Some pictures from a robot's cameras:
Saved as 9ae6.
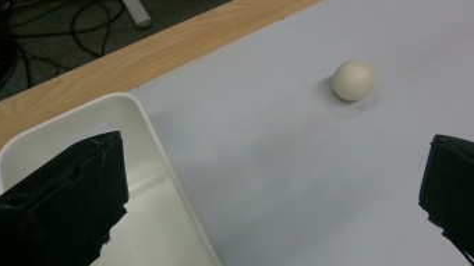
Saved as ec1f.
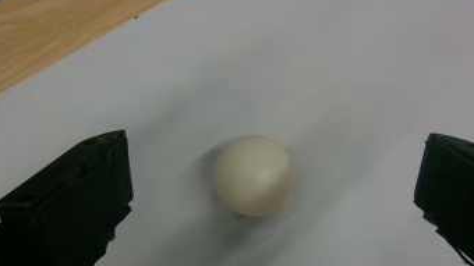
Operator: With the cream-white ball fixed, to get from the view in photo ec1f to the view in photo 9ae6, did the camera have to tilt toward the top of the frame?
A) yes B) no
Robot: B) no
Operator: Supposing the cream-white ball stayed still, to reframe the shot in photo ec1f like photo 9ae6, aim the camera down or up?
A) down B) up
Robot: A) down
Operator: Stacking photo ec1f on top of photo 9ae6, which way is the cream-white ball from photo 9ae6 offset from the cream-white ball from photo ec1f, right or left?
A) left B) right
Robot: B) right
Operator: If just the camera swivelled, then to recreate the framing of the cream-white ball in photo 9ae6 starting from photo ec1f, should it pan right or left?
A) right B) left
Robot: B) left
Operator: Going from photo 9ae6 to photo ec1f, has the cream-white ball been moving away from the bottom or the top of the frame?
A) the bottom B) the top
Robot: B) the top
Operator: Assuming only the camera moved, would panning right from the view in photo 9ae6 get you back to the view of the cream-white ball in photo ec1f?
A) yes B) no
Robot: A) yes
